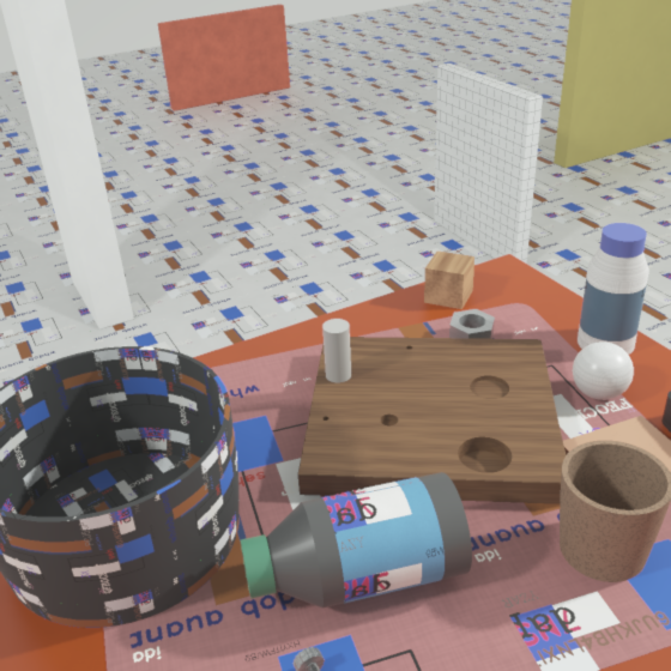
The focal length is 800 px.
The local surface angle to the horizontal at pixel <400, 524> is 31 degrees.
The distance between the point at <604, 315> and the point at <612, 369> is 2.5 inches.
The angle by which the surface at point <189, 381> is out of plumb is 1 degree.
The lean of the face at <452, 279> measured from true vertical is 1 degree.
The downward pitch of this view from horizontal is 33 degrees.
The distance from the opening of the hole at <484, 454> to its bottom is 0.5 inches.
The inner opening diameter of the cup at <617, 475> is 2.0 inches.
